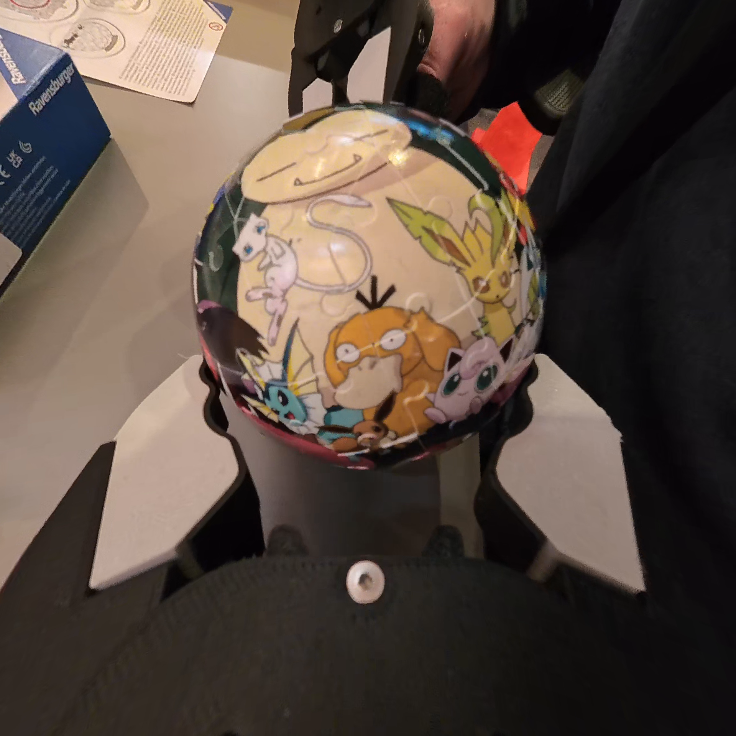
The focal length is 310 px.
Checking the spot at (91, 184) against the spot at (316, 14), the farther from the camera turns out to be the spot at (91, 184).
The distance of the spot at (495, 46) from the spot at (91, 184) is about 0.283 metres.
Measured from the camera, the spot at (658, 351) is 0.138 metres away.
Of the spot at (495, 46) and the spot at (617, 155), the lower depth value goes to the spot at (617, 155).
distance from the spot at (316, 14) to the spot at (617, 155) is roughly 0.176 metres
From the lens, the spot at (204, 452) is about 0.076 metres away.
The spot at (436, 350) lies at roughly 0.071 metres from the camera.
